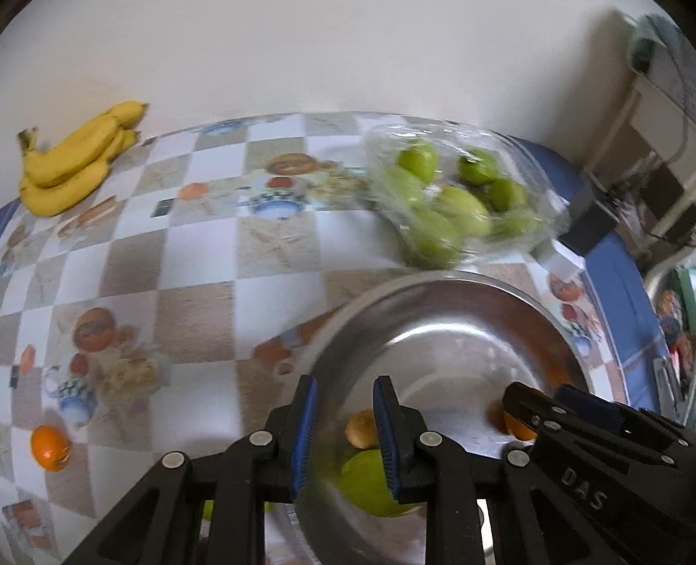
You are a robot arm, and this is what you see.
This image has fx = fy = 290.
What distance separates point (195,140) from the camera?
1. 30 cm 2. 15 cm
1.

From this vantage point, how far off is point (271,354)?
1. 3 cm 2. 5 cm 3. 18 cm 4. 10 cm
3.

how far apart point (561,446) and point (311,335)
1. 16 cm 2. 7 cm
1.

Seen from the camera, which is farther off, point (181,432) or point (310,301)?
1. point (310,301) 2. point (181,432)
1.

